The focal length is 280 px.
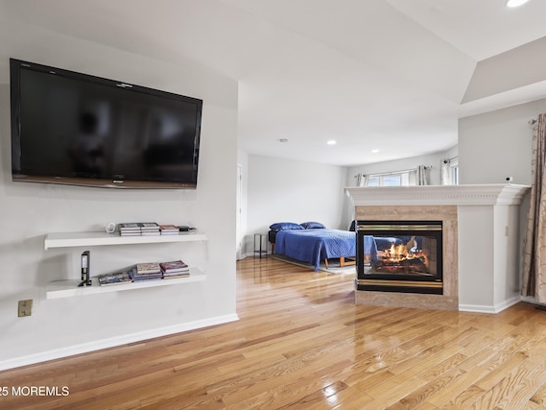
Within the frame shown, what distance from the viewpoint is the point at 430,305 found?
2984mm

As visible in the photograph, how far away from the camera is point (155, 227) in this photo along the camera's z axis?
217cm

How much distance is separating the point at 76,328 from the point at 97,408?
0.79 metres

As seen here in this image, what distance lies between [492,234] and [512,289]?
2.72ft

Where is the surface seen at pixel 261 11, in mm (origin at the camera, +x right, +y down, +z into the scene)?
(-77, -1319, 1928)

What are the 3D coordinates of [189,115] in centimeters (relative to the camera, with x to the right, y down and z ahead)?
(-68, -73, 234)

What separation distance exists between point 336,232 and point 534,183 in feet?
11.2

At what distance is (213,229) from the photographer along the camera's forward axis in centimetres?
265

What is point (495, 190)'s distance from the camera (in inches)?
110

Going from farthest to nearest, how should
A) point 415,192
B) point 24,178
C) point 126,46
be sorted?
1. point 415,192
2. point 126,46
3. point 24,178

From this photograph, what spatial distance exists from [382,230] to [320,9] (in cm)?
221

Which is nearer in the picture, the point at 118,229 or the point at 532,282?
the point at 118,229

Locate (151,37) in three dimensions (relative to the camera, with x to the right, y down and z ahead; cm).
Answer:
(-91, -124, 213)

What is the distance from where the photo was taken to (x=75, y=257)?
2.10 m

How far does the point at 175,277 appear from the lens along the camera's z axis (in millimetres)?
2224

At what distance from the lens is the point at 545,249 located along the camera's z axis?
287cm

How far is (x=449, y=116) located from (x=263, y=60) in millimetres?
2750

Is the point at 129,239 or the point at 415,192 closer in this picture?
the point at 129,239

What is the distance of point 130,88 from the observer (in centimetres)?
209

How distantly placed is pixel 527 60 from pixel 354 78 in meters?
1.58

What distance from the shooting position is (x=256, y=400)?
1580 mm

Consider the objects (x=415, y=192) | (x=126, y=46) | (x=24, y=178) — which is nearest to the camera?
(x=24, y=178)
